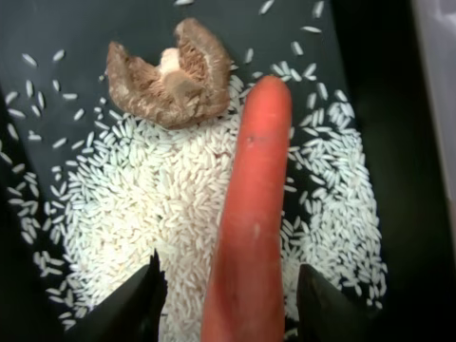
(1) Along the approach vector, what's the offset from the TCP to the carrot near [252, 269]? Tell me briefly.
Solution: The approach-axis offset between the TCP and the carrot near [252, 269] is 0.2in.
